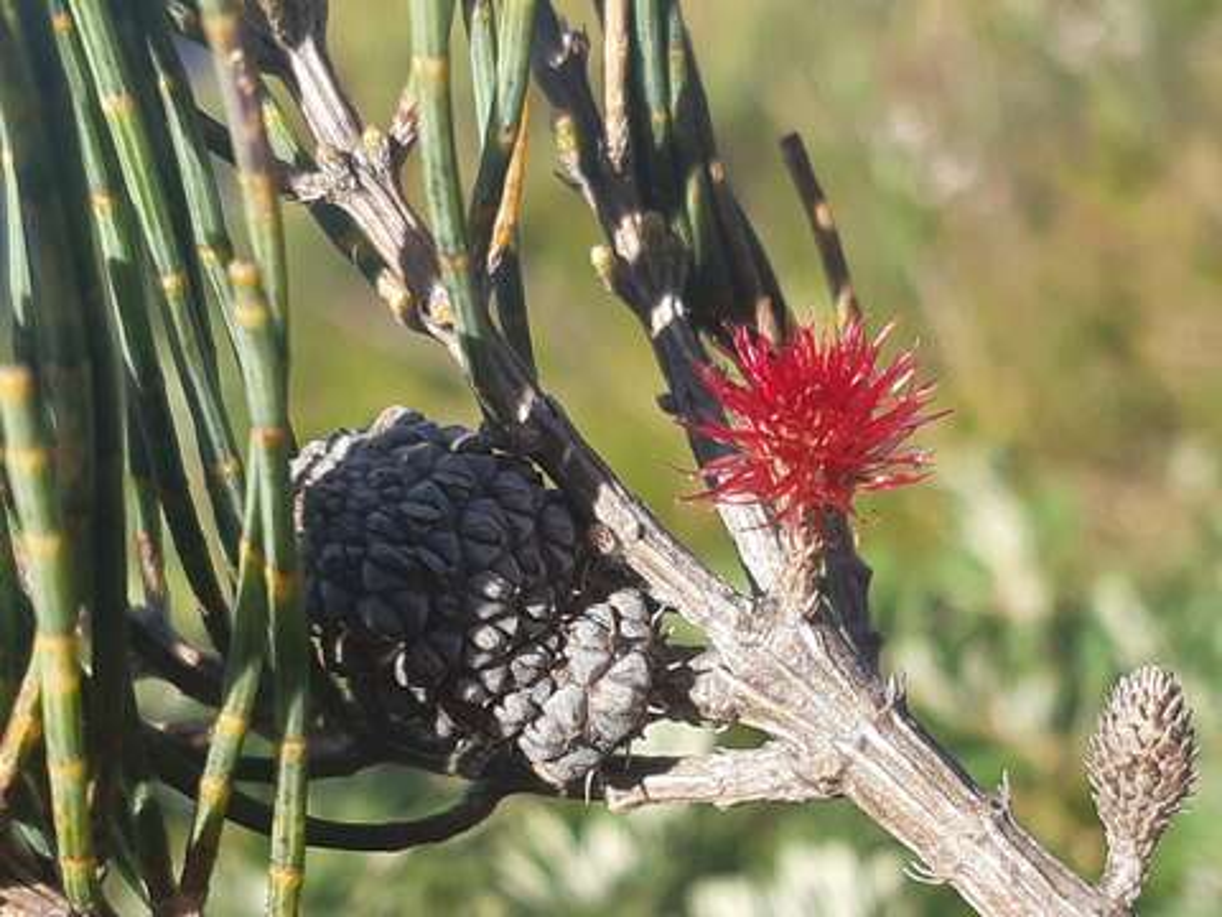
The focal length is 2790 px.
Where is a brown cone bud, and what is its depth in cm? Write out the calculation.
Location: (1139, 773)
Edges: (1121, 905), (1154, 668)
Size in pixels = sqrt((1154 - 1121)^2 + (905 - 668)^2) = 239 px
True size ≈ 1.4 cm
Distance = focal length * true size / size in pixels = 2790 * 1.4 / 239 = 16.3 cm
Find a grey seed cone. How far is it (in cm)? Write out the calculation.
Location: (464, 599)
Edges: (311, 444), (612, 750)
Size in pixels = sqrt((612 - 311)^2 + (750 - 444)^2) = 429 px
True size ≈ 2.5 cm
Distance = focal length * true size / size in pixels = 2790 * 2.5 / 429 = 16.3 cm
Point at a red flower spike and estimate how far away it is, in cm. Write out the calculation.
Location: (815, 421)
Edges: (701, 434), (930, 401)
Size in pixels = sqrt((930 - 701)^2 + (434 - 401)^2) = 231 px
True size ≈ 1.3 cm
Distance = focal length * true size / size in pixels = 2790 * 1.3 / 231 = 15.7 cm
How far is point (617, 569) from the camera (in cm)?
16.7
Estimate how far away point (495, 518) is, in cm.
16.1
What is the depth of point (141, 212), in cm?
15.3
